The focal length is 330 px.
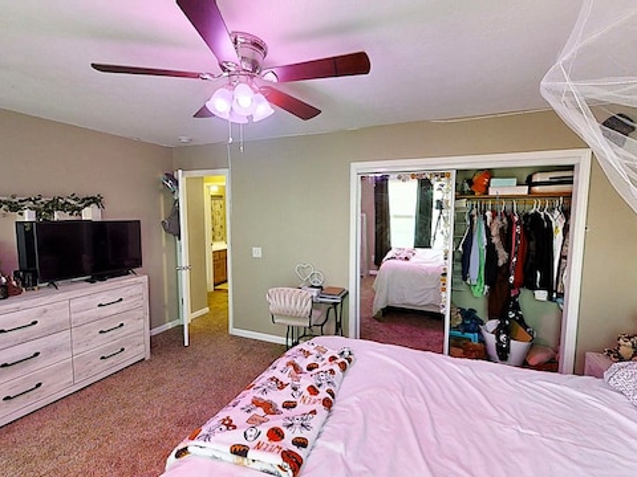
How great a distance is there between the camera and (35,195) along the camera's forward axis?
8.95 ft

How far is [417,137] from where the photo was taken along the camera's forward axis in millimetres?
3024

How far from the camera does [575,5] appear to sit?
1.29 metres

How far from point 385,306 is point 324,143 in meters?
2.25

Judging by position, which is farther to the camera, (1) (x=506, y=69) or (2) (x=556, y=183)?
(2) (x=556, y=183)

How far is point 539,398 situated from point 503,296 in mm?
2080

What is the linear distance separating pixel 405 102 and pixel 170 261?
10.7ft

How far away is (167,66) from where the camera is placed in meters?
1.84

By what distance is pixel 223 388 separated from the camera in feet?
8.95

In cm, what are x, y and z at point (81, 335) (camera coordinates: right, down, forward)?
(-193, 79, 263)

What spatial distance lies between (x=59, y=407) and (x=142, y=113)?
2.35 m

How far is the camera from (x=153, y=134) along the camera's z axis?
3331 millimetres

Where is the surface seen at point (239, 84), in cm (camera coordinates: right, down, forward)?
(-37, -72, 153)

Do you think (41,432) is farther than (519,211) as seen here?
No

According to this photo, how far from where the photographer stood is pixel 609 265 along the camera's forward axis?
2601mm

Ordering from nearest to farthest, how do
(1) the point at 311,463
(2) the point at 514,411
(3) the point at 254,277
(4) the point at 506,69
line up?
(1) the point at 311,463 < (2) the point at 514,411 < (4) the point at 506,69 < (3) the point at 254,277

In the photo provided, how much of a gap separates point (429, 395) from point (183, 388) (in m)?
2.07

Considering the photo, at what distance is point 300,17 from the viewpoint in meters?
1.37

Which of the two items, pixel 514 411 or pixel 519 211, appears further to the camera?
pixel 519 211

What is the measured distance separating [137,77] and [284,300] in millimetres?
2121

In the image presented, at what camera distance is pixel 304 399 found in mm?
1449

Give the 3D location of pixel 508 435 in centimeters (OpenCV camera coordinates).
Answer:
(74, 77, 130)

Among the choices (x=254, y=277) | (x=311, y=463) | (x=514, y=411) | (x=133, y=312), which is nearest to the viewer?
(x=311, y=463)
